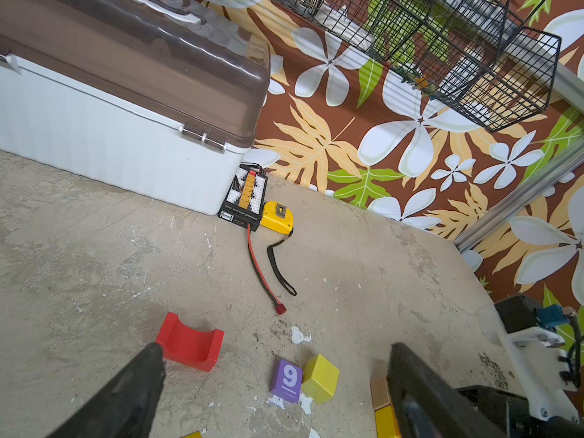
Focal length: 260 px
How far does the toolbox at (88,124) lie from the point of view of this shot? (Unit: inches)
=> 11.1 inches
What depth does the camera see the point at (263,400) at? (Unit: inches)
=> 10.7 inches
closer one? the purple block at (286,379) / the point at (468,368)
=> the purple block at (286,379)
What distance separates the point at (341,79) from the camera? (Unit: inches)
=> 19.3 inches
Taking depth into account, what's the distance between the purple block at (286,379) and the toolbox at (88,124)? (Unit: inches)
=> 13.7 inches
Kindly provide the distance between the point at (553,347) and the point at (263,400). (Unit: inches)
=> 10.5 inches
